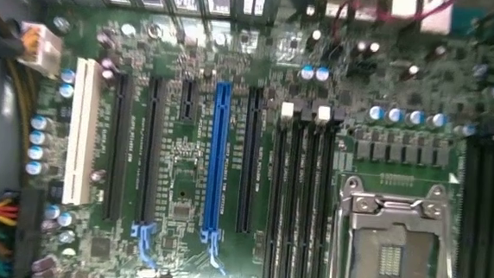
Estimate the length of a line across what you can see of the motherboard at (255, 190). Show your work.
Physical size ~ 26.5 cm
Edges: (40, 187), (461, 194)
Apparent size = sqrt((461 - 40)**2 + (194 - 187)**2) = 421 px
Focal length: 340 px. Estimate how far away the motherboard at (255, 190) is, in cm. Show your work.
Distance = focal length * physical size / apparent size = 340 * 26.5 / 421 = 21.4 cm
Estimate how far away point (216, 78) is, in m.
0.215
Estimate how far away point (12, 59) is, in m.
0.171
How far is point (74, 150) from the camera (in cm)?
19.8
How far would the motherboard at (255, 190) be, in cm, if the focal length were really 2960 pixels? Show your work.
Distance = focal length * physical size / apparent size = 2960 * 26.5 / 421 = 186.3 cm
